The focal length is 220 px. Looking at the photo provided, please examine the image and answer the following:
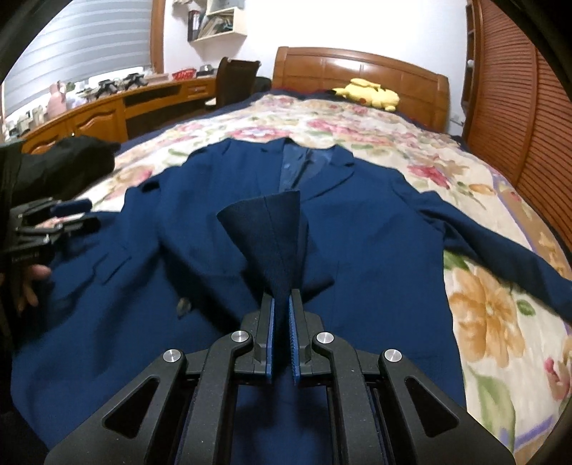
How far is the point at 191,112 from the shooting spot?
57.52 inches

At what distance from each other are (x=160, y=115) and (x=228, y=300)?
1629 millimetres

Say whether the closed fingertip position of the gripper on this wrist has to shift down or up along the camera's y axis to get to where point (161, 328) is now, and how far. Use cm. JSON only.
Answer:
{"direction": "down", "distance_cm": 3.5}

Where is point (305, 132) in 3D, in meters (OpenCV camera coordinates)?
(0.084, -0.347, 0.673)

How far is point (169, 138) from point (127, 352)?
27.94 inches

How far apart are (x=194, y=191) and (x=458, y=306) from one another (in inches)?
13.63

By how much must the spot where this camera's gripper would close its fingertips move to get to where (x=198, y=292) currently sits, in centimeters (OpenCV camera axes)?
(-6.7, 0.9, 3.6)

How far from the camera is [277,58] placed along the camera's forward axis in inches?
57.17

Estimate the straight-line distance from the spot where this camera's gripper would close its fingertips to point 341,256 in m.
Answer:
0.111

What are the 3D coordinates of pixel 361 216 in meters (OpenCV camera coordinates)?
(0.107, -0.027, 0.275)

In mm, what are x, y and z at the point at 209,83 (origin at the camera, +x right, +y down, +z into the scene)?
(-598, -1296, 1464)

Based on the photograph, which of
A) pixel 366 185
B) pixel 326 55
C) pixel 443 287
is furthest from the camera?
pixel 326 55

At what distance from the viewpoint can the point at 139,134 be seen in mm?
1132

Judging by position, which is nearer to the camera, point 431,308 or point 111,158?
point 431,308

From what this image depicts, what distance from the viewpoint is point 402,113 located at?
119.2 cm

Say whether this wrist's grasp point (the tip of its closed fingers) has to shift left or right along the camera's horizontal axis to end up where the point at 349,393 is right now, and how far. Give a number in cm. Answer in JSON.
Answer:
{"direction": "right", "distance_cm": 1.9}

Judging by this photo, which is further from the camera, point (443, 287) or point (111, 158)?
point (111, 158)

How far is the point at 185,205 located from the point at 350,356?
0.237 m

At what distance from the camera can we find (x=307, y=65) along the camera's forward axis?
4.609 feet

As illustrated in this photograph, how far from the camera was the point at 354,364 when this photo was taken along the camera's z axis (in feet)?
0.199

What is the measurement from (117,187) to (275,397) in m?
0.464

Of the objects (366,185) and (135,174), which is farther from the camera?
(135,174)

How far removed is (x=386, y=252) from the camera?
226 millimetres

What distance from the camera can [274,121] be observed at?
2.657 feet

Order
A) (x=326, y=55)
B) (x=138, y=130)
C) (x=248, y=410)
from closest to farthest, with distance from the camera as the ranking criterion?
(x=248, y=410) < (x=138, y=130) < (x=326, y=55)

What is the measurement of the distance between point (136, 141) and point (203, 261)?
2.513 feet

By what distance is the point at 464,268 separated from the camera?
0.698ft
